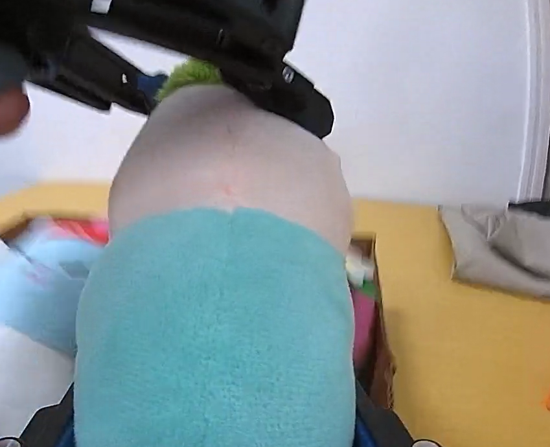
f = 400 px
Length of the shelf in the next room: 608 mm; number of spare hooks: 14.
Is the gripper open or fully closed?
The gripper is open, with its jaws apart around a plush object.
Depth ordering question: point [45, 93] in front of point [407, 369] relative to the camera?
No.
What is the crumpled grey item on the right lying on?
A yellow surface
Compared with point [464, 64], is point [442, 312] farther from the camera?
No.
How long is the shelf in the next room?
The shelf in the next room is 608 mm long.
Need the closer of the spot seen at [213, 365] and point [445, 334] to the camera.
The spot seen at [213, 365].
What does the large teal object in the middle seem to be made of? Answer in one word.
Fabric
